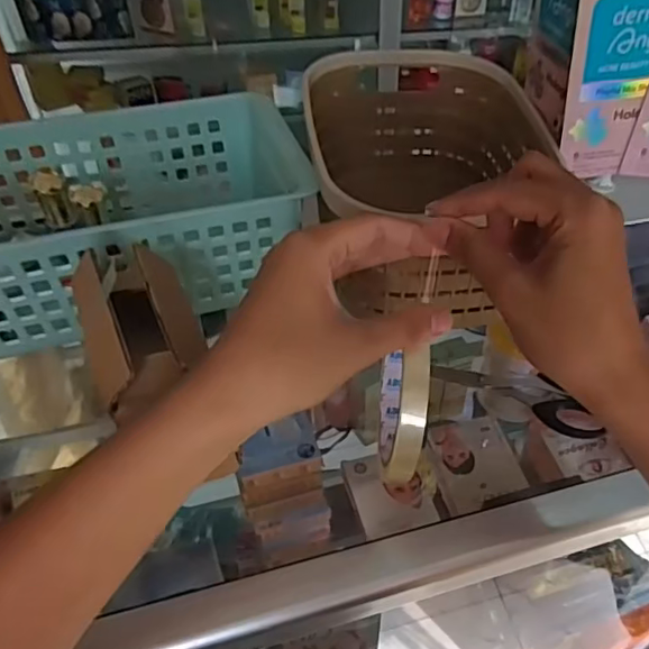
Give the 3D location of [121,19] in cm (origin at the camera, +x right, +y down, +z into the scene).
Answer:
(-45.6, -69.1, 171.1)

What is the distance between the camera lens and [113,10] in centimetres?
169.1

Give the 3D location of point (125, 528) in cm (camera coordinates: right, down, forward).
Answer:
(-7.7, 8.0, 24.9)

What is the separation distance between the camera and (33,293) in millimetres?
409

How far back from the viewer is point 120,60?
1770mm

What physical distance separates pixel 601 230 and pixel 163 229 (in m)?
0.254

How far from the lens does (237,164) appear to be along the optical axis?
1.755 feet

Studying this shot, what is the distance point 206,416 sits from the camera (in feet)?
0.841

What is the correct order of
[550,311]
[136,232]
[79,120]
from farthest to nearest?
1. [79,120]
2. [136,232]
3. [550,311]

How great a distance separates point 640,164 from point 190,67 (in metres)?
1.572

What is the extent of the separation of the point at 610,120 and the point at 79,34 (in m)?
1.522

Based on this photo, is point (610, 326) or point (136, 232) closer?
point (610, 326)

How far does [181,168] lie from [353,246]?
0.262 m

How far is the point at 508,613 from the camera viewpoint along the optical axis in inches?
47.12

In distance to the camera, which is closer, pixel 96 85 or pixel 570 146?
pixel 570 146

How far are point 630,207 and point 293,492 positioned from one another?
35.5cm

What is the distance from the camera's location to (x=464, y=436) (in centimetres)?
59.6

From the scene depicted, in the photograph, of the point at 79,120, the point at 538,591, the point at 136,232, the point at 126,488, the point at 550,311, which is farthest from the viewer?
the point at 538,591

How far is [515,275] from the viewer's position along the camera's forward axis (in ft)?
0.921

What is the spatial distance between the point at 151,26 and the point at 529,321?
1693 millimetres

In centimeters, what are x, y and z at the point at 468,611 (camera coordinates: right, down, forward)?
(29.9, 59.9, 122.1)

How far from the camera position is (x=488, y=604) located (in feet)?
3.977

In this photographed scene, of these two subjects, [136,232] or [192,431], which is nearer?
[192,431]
